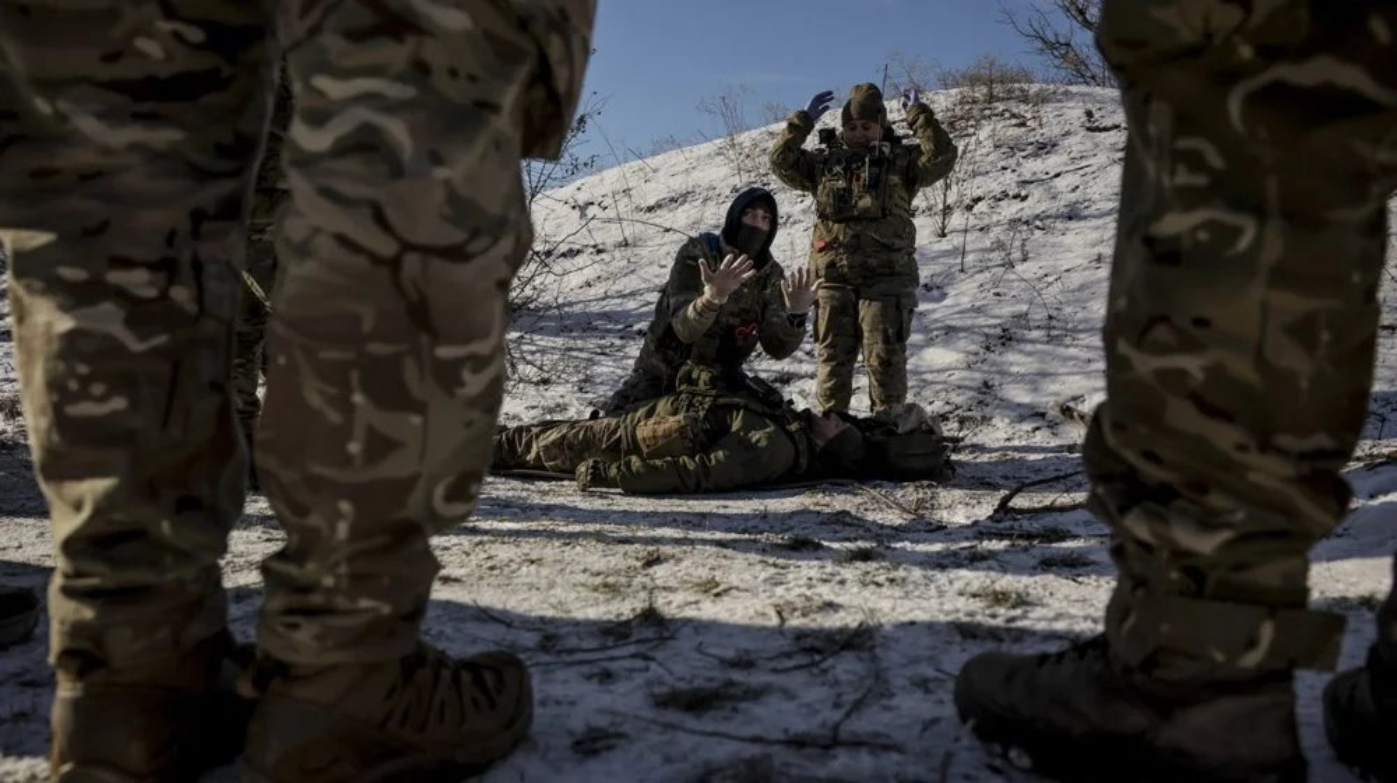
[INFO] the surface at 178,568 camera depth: 7.1 feet
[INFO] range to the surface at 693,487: 16.4 feet
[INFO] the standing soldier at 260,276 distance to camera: 13.6 feet
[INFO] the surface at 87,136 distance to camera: 7.1 feet
